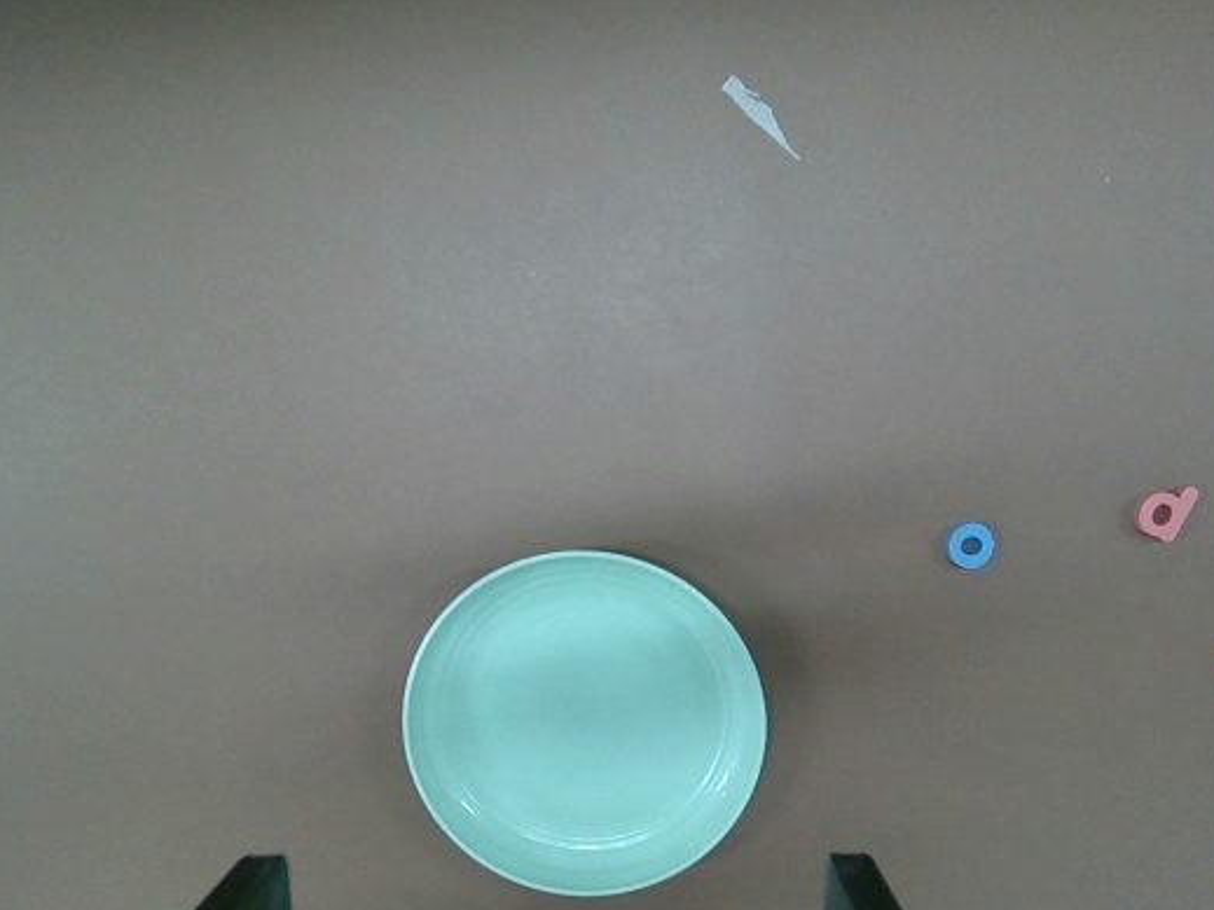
From the lens, the green plate at pixel <588, 709> is about 51.2 centimeters away.
Width-wise, the green plate at pixel <588, 709> comes in at 19.7 centimeters.
